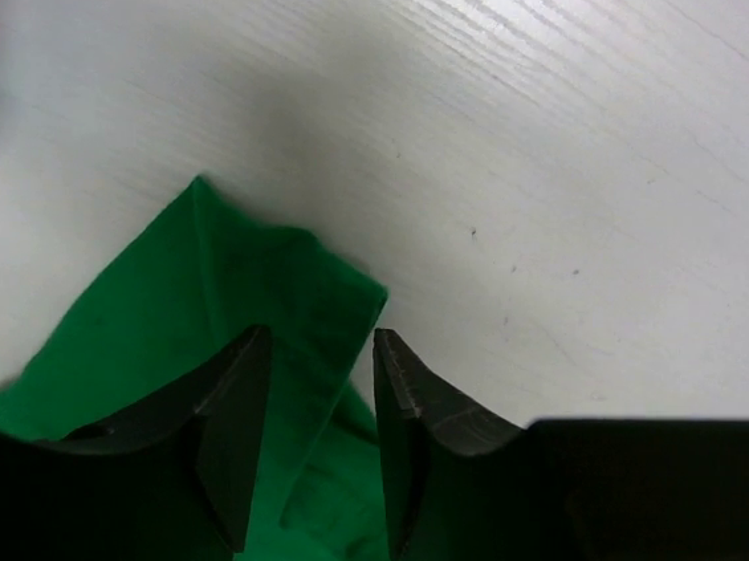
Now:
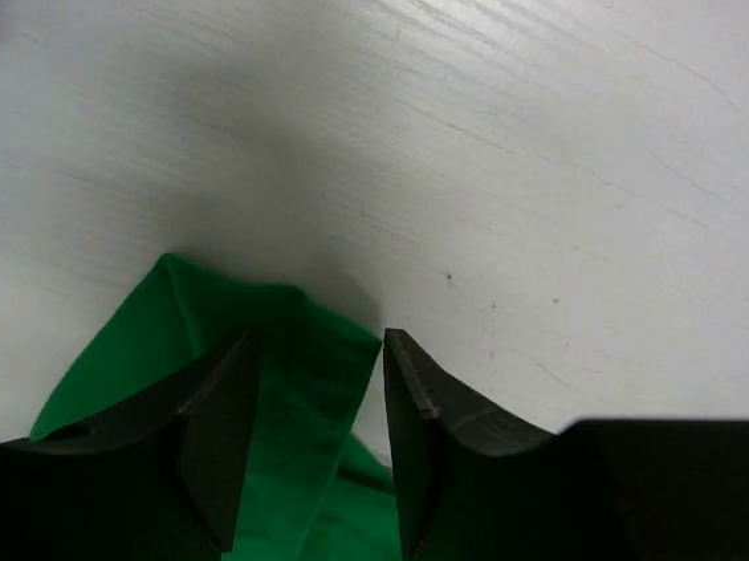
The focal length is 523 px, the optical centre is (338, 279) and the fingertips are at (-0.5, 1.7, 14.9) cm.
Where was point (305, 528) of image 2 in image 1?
[295, 473]
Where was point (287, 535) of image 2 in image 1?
[276, 478]
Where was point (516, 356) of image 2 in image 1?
[530, 325]
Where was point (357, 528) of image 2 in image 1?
[348, 486]
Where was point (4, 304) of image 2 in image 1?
[44, 202]
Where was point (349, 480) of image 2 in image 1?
[343, 429]
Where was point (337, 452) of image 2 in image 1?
[333, 398]
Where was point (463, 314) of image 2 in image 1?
[482, 274]
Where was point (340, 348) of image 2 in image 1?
[344, 295]
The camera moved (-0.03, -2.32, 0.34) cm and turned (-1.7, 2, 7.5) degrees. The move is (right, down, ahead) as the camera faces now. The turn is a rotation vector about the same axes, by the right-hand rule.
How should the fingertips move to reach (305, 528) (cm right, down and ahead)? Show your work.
In image 1: (295, 473)
Lens distortion: small
Corrected for the turn = (295, 473) rotated by (1.7, -2, -7.5) degrees = (302, 461)
Parallax in y = 461 - 528 = -67 px
Pixels from centre = 461 - 279 = 182 px
Depth = (focal length * move down - pixels from centre * move ahead) / parallax = (523 * (-2.32) - 182 * 0.34) / (-67) = (-1213.36 - 61.88) / (-67) = -1275.24 / (-67) = 19.0 cm
Right of the camera = (x - centre x) * depth / focal length = (305 - 338) * 19.0 / 523 = -1.2 cm
Down from the camera = (y - centre y) * depth / focal length = (528 - 279) * 19.0 / 523 = 9.0 cm
Offset = (right, down, depth) - fingertips = (-1.2, 9.0, 19.0) - (-0.5, 1.7, 14.9) = (-0.7, 7.3, 4.1) cm
Is that point where the fingertips would close? no
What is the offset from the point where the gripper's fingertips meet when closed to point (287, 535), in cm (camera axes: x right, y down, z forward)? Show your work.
In image 1: (276, 478)
Lens distortion: small
Corrected for the turn = (276, 478) rotated by (1.7, -2, -7.5) degrees = (284, 469)
Parallax in y = 469 - 535 = -66 px
Pixels from centre = 469 - 279 = 190 px
Depth = (focal length * move down - pixels from centre * move ahead) / parallax = (523 * (-2.32) - 190 * 0.34) / (-66) = (-1213.36 - 64.6) / (-66) = -1277.96 / (-66) = 19.4 cm
Right of the camera = (x - centre x) * depth / focal length = (287 - 338) * 19.4 / 523 = -1.9 cm
Down from the camera = (y - centre y) * depth / focal length = (535 - 279) * 19.4 / 523 = 9.5 cm
Offset = (right, down, depth) - fingertips = (-1.9, 9.5, 19.4) - (-0.5, 1.7, 14.9) = (-1.4, 7.8, 4.5) cm
Is that point where the fingertips would close? no
